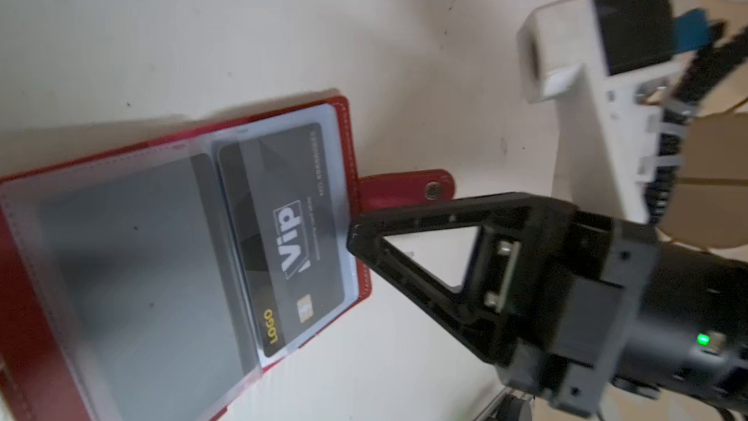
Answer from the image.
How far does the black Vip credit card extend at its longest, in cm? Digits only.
9.0

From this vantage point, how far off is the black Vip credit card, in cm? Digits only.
16.1

